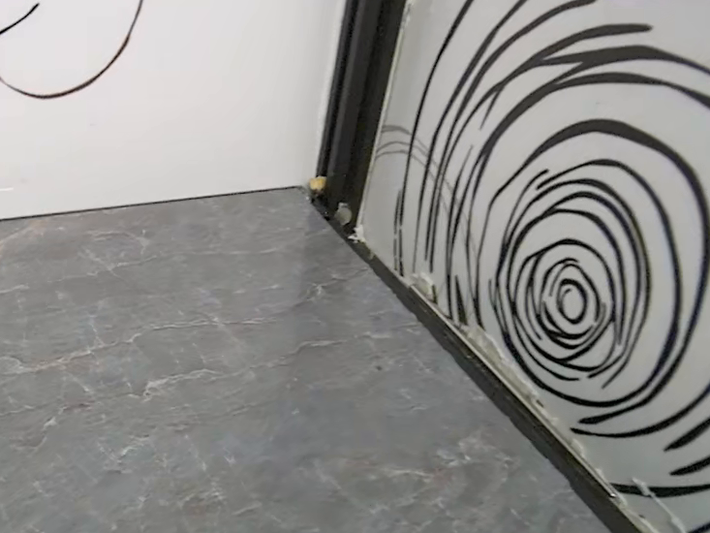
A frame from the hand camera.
Q: depth from camera for point column 189, row 173
A: About 49.7 cm.
Q: For the log: distance between point column 641, row 85 and point column 354, row 371?
A: About 16.5 cm.
Q: how far between point column 403, row 32 and point column 432, row 346
A: Roughly 22.7 cm.
Q: Point column 284, row 159 or point column 641, row 85: which one is nearer the camera?
A: Point column 641, row 85, I think.
Q: Estimate, in the real 3D scene, the distance from point column 614, row 376 to point column 189, row 173.
A: It's about 29.9 cm.
Q: What depth does the camera see point column 403, row 32 at?
A: Looks like 49.8 cm.
Q: Estimate the distance between the camera and point column 614, row 376.
A: Somewhere near 36.7 cm.
